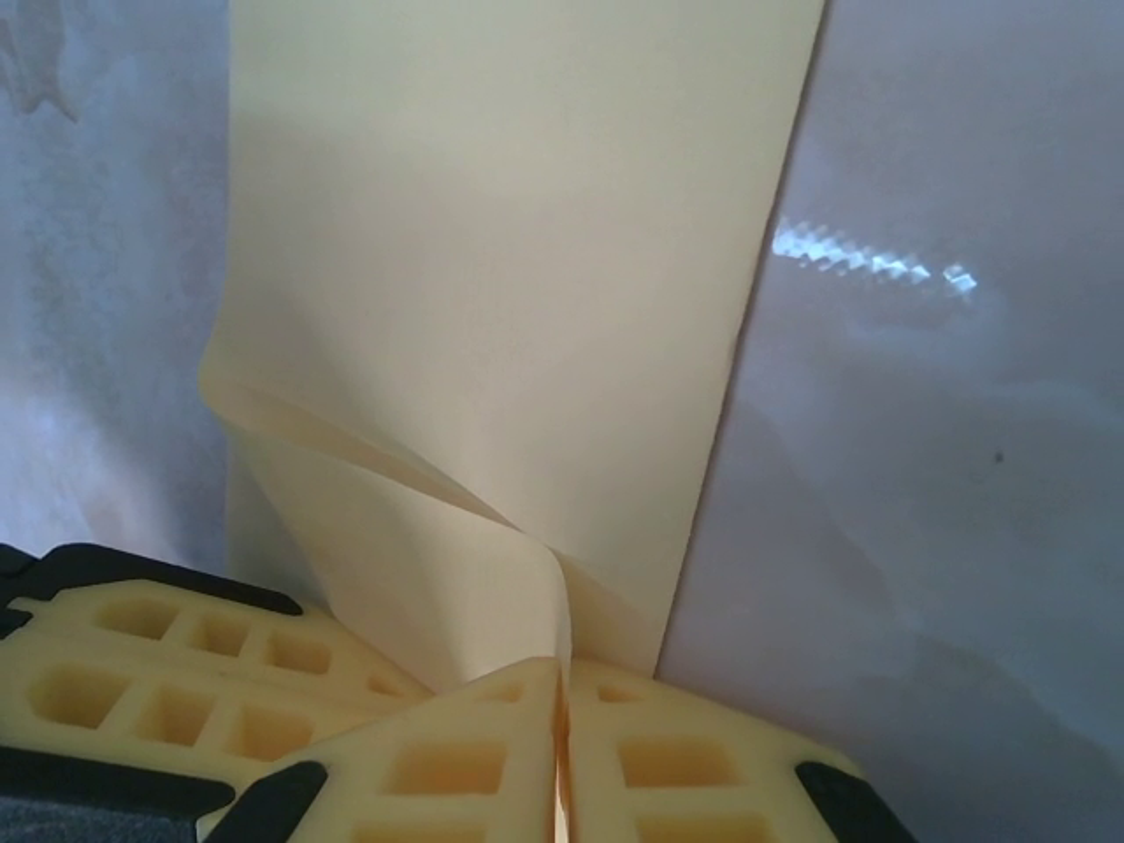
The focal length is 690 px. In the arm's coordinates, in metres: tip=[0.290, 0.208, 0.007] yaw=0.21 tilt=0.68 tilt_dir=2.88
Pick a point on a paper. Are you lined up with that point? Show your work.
Paper: at (501, 202)
Spot straight below the gripper: (567, 689)
Offset right in the image ~ -0.007 m
Offset up in the image ~ 0.064 m
Image right, in the arm's axes = (cos(yaw), sin(yaw)) = (cos(0.21), sin(0.21)) = (0.978, 0.208)
Image up, in the arm's axes = (-sin(yaw), cos(yaw)) = (-0.208, 0.978)
Move = offset right * image right + offset up * image up = -0.007 * (0.978, 0.208) + 0.064 * (-0.208, 0.978) = (-0.020, 0.061) m
Target = tip + move = (0.290, 0.208) + (-0.020, 0.061) = (0.270, 0.269) m
Length of the move = sqrt((-0.020)**2 + 0.061**2) = 0.064 m
Lined up (within 0.02 m)? 0.064 >= 0.02, so no
